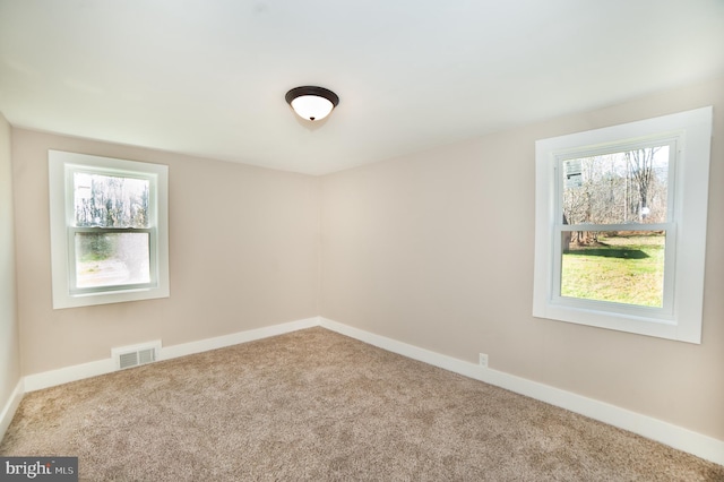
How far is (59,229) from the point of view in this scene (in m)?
2.99

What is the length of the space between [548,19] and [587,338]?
2.24 m

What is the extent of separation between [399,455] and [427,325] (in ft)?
5.44

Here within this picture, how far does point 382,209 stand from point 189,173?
2.34 meters

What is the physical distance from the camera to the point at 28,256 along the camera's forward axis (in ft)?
9.39

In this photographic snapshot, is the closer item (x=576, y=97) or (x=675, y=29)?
(x=675, y=29)

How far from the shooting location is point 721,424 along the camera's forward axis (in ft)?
6.47

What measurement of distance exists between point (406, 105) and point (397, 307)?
7.70 feet

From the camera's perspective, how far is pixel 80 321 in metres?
3.13

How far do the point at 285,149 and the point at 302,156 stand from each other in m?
0.32

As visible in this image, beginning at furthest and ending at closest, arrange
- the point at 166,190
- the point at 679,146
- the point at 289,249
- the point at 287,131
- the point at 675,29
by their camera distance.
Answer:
the point at 289,249, the point at 166,190, the point at 287,131, the point at 679,146, the point at 675,29

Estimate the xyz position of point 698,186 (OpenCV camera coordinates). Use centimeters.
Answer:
(214, -35, 202)

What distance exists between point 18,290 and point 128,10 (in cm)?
288

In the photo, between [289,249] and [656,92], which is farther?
[289,249]

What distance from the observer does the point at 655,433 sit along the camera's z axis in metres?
2.17

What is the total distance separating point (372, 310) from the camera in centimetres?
417

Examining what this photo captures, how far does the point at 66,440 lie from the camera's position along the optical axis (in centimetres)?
215

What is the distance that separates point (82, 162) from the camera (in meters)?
3.10

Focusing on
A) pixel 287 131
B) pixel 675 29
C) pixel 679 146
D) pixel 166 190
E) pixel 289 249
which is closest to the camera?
pixel 675 29

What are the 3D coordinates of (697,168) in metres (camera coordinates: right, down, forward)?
(2.13, -0.46, 2.02)

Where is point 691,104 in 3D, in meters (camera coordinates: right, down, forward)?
(2.14, -0.88, 2.06)

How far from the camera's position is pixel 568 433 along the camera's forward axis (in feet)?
7.32
